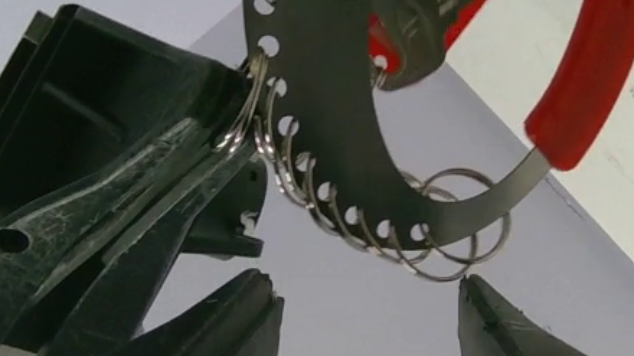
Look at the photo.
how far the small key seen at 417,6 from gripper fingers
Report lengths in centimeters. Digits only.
6.8
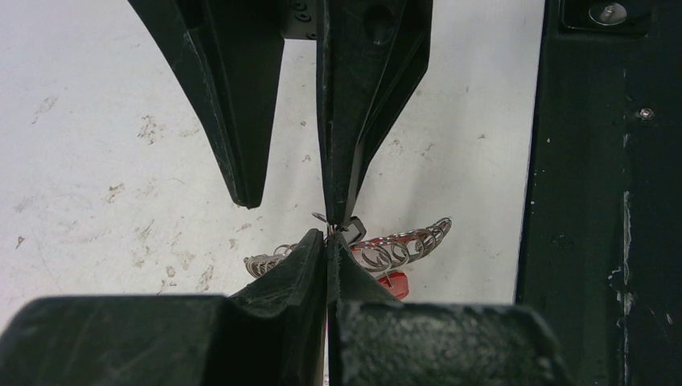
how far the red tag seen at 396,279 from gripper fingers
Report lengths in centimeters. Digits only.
11.0
